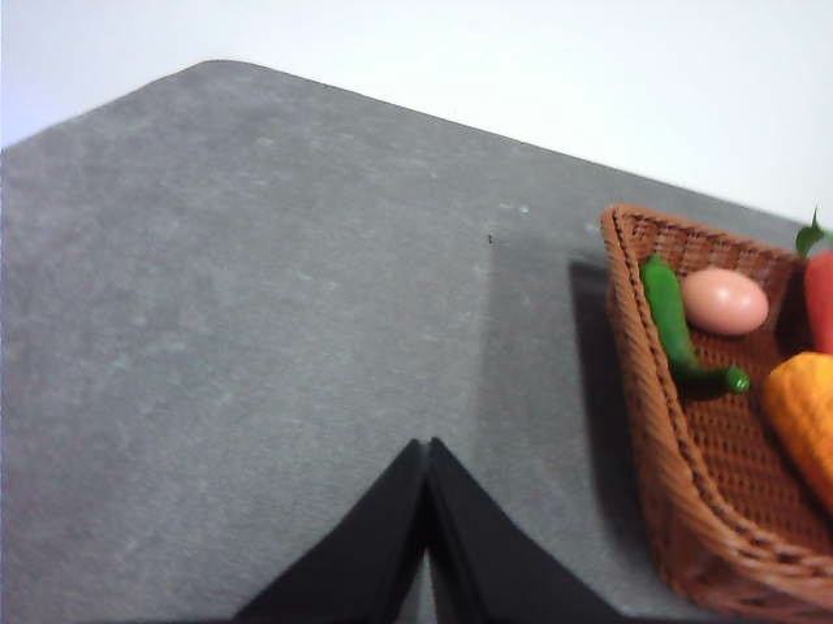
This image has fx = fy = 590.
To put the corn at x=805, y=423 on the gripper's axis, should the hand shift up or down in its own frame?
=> down
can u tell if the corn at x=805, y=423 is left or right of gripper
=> right
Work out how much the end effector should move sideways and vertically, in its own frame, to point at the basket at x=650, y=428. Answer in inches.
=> 3.5 right, 2.2 down
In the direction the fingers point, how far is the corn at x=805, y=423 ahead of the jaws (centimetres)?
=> 16.2
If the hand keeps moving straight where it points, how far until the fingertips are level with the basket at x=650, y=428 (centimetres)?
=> 10.2
